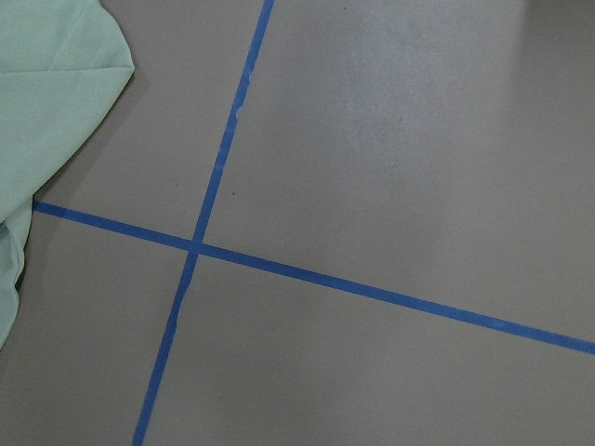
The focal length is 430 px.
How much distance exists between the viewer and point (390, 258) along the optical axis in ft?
1.289

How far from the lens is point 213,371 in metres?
0.383

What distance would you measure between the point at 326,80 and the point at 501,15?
0.185 meters

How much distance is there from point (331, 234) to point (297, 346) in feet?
0.344

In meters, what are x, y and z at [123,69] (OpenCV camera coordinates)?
(-0.172, -0.149, 0.421)

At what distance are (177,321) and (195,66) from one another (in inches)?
9.71

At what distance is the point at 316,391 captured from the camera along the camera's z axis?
1.242 ft

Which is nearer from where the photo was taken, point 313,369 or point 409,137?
point 313,369

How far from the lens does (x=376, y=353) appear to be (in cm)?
38.2

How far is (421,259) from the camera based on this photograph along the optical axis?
392mm

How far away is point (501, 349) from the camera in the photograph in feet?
1.245

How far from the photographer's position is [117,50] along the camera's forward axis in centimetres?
42.7

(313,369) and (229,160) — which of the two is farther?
(229,160)

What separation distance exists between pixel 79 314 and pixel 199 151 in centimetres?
18.6

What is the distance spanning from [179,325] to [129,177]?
0.148 metres

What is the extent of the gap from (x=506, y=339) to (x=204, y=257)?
28.0 centimetres

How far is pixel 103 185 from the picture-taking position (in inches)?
16.11

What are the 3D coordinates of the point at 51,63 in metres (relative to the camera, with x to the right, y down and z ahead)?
(-0.247, -0.158, 0.428)

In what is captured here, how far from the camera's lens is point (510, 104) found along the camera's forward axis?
0.409 meters

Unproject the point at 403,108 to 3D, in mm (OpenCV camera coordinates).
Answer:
(101, -109, 412)
